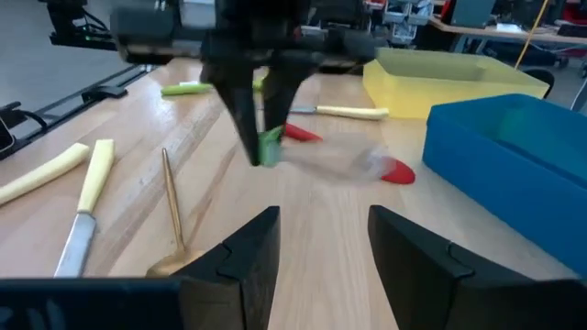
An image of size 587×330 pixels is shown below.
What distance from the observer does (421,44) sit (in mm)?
2110

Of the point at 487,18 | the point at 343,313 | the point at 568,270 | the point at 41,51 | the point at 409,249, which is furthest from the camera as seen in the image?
the point at 41,51

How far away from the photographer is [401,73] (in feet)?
1.962

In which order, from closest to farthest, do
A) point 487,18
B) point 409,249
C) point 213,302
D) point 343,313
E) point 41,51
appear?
1. point 213,302
2. point 409,249
3. point 343,313
4. point 487,18
5. point 41,51

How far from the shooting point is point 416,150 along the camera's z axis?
392 millimetres

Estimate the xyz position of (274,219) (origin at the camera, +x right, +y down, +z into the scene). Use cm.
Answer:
(-0.6, 1.7, 9.2)

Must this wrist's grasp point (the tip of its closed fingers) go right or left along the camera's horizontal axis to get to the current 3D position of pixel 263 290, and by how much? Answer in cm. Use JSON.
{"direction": "left", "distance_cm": 1.9}

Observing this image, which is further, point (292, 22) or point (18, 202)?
point (18, 202)

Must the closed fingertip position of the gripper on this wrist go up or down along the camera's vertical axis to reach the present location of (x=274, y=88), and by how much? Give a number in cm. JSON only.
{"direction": "up", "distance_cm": 7.9}

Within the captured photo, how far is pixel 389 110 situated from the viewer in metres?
0.468

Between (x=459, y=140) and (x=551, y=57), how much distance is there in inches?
122.92

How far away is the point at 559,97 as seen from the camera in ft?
8.566

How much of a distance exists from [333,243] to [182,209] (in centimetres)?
14.0

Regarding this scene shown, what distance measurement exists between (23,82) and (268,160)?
10.732ft

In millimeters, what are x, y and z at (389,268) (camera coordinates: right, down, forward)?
(28, 30, 88)

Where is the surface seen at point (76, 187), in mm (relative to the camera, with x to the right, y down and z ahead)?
(-212, 21, 286)

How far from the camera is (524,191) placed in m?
0.260

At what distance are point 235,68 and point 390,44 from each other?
2.148 metres

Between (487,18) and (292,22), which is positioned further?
(487,18)

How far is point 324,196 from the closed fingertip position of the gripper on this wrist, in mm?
194

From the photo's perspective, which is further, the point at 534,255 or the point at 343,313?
the point at 534,255

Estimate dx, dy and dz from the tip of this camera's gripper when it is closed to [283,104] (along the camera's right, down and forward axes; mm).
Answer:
(-19, -65, 116)

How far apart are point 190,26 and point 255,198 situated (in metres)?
0.163

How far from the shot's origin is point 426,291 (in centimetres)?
6.8

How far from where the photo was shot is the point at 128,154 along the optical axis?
33.7cm

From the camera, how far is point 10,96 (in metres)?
2.269

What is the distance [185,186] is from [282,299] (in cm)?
15.5
